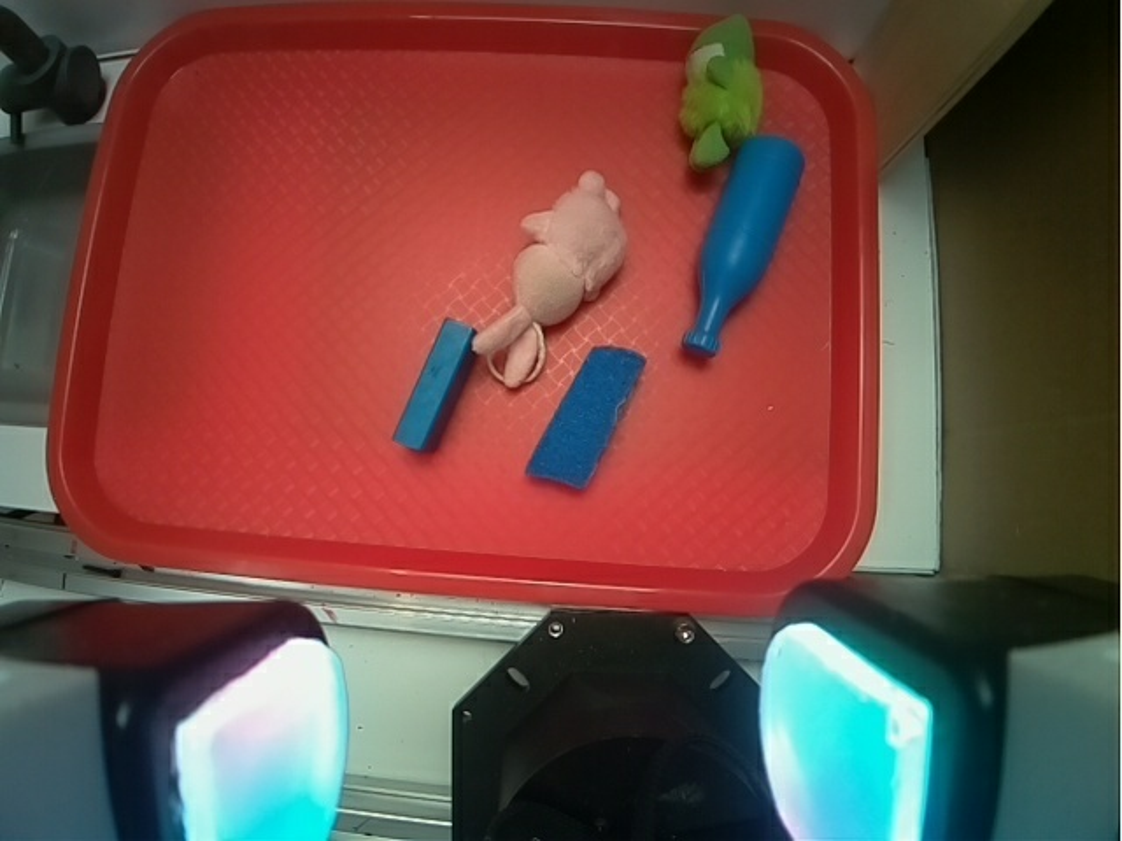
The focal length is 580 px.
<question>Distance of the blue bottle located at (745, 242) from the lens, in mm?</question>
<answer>264</answer>
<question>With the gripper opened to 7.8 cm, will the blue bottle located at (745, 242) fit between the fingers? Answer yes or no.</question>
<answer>Yes</answer>
